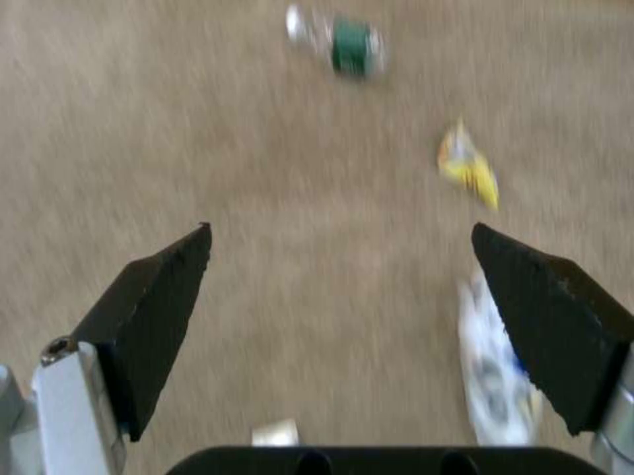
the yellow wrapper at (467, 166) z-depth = 0.43 metres.
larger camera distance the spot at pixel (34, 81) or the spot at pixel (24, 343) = The spot at pixel (34, 81).
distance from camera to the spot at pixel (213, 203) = 0.43 metres.
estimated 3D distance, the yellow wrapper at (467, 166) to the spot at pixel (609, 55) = 0.31 metres.
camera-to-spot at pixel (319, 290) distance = 0.40 metres.
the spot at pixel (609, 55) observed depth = 0.51 metres.
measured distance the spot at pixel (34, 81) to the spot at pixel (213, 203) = 0.32 metres.
